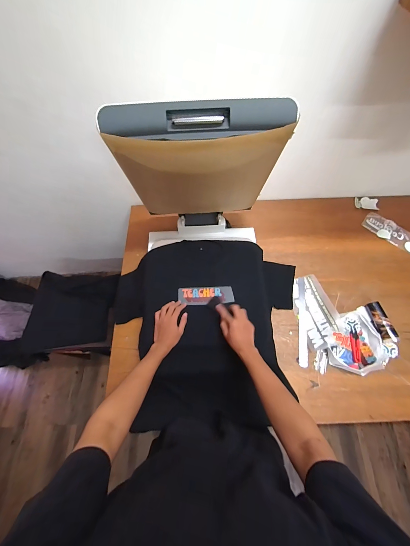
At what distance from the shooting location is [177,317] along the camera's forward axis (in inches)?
27.61

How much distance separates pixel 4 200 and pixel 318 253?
1.855 meters

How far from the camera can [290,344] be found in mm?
808

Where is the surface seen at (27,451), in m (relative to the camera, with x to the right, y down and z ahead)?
(-1.006, 1.015, 1.286)

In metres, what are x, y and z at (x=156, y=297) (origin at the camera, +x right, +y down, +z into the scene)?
(-0.160, 0.083, 0.755)

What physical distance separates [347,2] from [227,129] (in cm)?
49.0

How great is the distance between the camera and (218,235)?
871mm

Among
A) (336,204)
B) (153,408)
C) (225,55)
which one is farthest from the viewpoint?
(336,204)

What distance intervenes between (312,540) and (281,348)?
0.602 metres

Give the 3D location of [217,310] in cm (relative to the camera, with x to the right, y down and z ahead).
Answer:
(4.0, 11.6, 70.5)

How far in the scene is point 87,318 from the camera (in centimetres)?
105.2

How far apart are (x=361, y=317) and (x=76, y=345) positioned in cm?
115.8

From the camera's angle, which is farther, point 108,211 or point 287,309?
point 108,211

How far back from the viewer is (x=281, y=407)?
1.528 feet

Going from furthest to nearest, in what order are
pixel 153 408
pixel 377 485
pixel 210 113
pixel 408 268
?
pixel 377 485
pixel 408 268
pixel 153 408
pixel 210 113

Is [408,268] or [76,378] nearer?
[408,268]

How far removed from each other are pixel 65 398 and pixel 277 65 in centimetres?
193.6

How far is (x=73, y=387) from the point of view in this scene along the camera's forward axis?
1.411 m

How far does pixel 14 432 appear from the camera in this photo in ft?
4.366

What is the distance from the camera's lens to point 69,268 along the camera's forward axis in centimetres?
177.2

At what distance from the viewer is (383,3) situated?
536mm

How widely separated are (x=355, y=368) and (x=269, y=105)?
2.642 feet

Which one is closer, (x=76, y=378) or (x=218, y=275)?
(x=218, y=275)
